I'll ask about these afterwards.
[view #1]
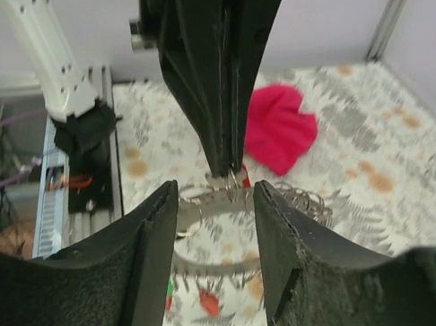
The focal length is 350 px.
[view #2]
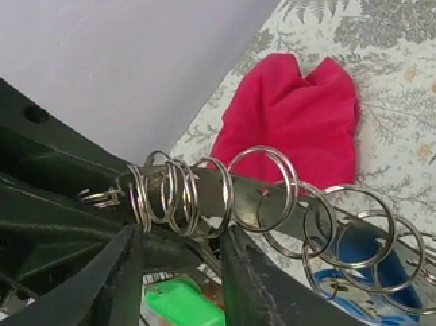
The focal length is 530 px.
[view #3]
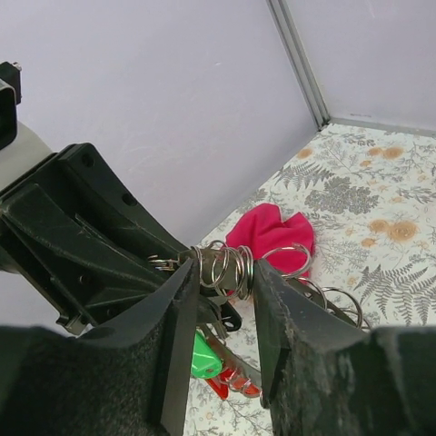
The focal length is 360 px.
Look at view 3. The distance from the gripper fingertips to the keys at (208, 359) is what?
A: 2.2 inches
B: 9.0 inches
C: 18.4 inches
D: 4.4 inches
D
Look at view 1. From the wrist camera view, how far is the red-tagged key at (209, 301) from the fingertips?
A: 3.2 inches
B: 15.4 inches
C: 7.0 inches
B
